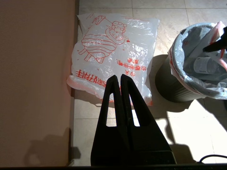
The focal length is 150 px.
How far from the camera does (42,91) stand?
36.4 cm

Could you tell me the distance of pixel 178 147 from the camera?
0.701m

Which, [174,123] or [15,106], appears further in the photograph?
[174,123]

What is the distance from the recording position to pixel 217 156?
0.700 m

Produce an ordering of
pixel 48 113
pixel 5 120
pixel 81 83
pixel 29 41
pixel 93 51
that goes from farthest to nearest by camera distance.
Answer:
pixel 93 51 → pixel 81 83 → pixel 48 113 → pixel 29 41 → pixel 5 120

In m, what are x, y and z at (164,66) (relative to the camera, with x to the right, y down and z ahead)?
(0.211, -0.078, 0.663)

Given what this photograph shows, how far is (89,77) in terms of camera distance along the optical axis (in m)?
0.595

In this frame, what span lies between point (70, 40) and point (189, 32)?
46.9cm

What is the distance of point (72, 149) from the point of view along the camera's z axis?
69.1 cm

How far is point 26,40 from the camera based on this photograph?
0.287 meters

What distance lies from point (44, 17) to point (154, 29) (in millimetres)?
596

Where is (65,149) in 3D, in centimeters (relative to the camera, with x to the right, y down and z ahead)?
(-18.2, 24.2, 57.4)

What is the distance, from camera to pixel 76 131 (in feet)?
2.351

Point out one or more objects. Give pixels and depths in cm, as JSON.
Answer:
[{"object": "bin", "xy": [168, 86], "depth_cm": 66.1}, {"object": "full trash bag", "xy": [204, 71], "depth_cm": 55.9}]

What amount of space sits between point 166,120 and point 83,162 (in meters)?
0.421

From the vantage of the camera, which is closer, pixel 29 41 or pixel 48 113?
pixel 29 41

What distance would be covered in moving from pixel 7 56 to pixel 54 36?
9.56 inches

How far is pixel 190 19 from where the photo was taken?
3.174ft
